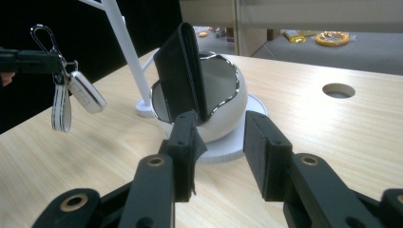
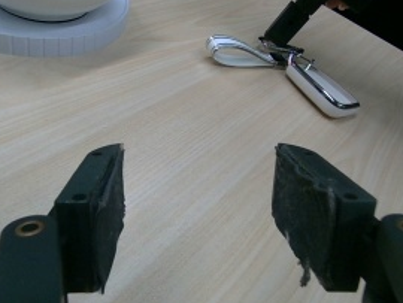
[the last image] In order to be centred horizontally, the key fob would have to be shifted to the left.
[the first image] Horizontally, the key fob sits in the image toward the left.
